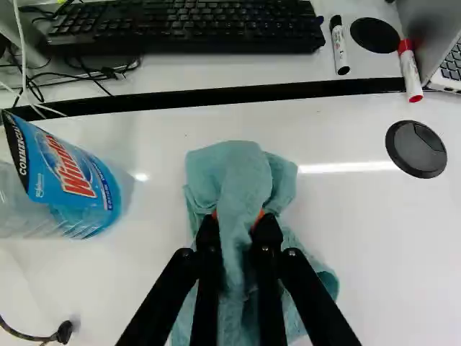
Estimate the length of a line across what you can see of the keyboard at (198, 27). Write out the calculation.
Real size: about 42.2 cm
Edges: (52, 27), (320, 27)
Size in pixels = 320 - 52 = 268 px
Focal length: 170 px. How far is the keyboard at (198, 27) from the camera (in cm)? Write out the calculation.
Depth = focal length * real size / size in pixels = 170 * 42.2 / 268 = 26.8 cm
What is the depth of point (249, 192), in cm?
13.0
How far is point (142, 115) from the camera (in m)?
0.257
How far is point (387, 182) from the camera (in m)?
0.226
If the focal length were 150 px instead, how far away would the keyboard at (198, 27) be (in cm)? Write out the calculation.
Depth = focal length * real size / size in pixels = 150 * 42.2 / 268 = 23.6 cm
